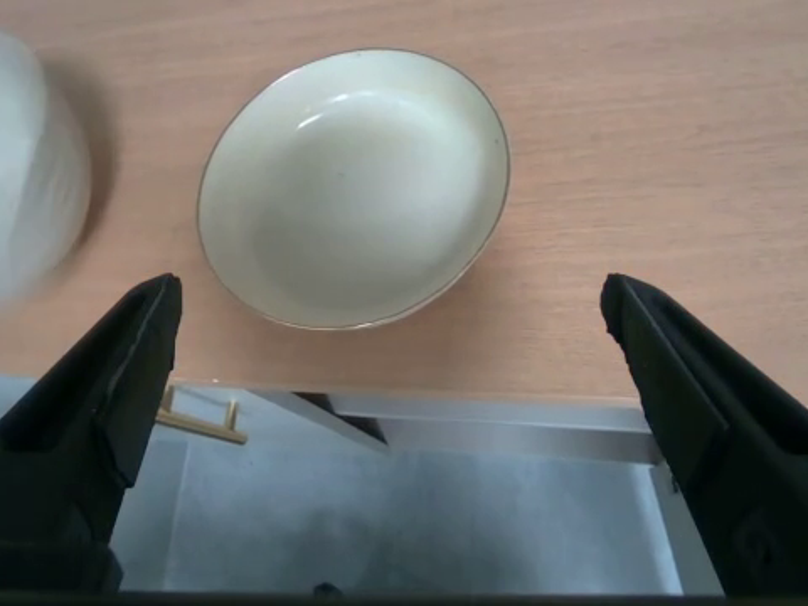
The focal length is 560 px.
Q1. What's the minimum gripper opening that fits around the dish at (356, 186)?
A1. Roughly 0.142 m

